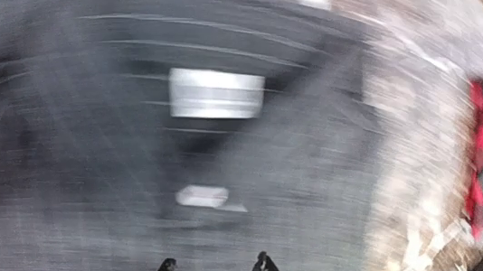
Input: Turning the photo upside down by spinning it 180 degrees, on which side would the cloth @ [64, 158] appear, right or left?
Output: right
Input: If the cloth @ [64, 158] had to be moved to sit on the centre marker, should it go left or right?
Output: right
